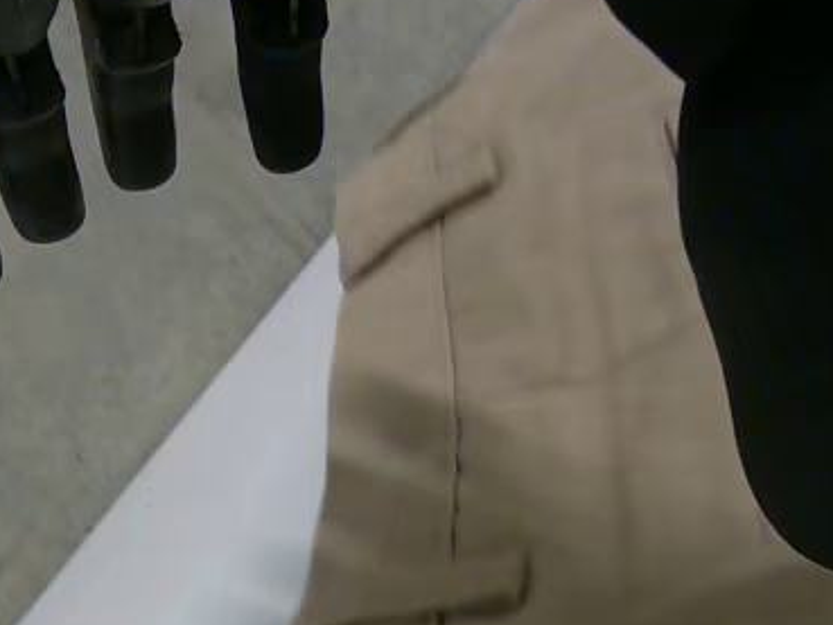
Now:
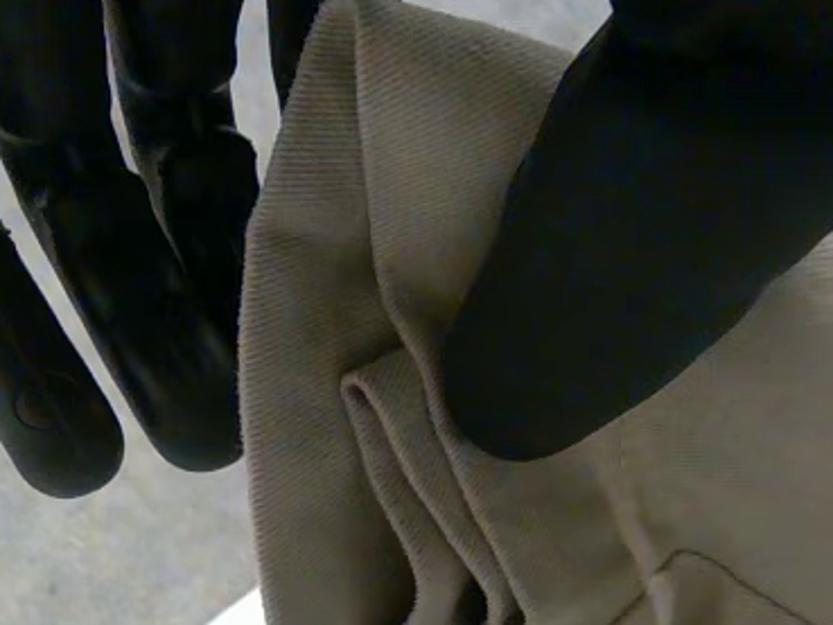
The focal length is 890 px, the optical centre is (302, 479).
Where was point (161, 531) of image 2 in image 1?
[103, 280]
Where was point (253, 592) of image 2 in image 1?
[250, 339]
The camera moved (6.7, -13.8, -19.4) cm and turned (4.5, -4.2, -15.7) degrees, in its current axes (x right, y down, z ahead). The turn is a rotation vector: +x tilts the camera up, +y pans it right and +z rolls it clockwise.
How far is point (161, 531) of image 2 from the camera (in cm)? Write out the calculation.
Same point in image 1: (103, 280)
Lens distortion: small
Without the rotation = (103, 280) rotated by (-4.5, 4.2, 15.7) degrees = (222, 317)
Parallax in y = 317 − 531 = -214 px
Pixels from centre = 317 − 479 = -162 px
Depth = (focal length × move down − pixels from centre × move ahead) / parallax = (890 × (-13.8) − (-162) × (-19.4)) / (-214) = (-12282 − 3142.8) / (-214) = -15424.8 / (-214) = 72.1 cm
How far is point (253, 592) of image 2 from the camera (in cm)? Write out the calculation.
Same point in image 1: (250, 339)
Lens distortion: small
Without the rotation = (250, 339) rotated by (-4.5, 4.2, 15.7) degrees = (345, 409)
Parallax in y = 409 − 592 = -183 px
Pixels from centre = 409 − 479 = -70 px
Depth = (focal length × move down − pixels from centre × move ahead) / parallax = (890 × (-13.8) − (-70) × (-19.4)) / (-183) = (-12282 − 1358) / (-183) = -13640 / (-183) = 74.5 cm
